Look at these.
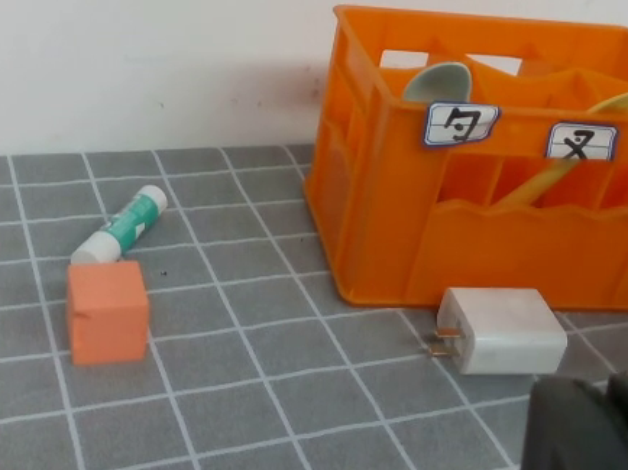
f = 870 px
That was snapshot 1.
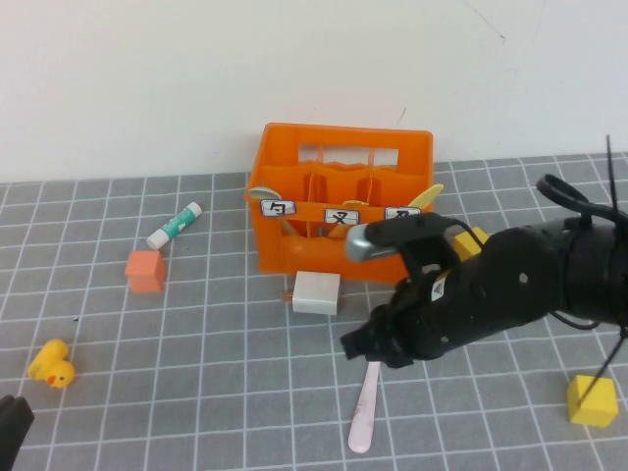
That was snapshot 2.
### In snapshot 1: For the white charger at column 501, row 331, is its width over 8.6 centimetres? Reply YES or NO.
NO

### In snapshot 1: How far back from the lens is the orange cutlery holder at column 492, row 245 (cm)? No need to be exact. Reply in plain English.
The orange cutlery holder at column 492, row 245 sits about 49 centimetres away.

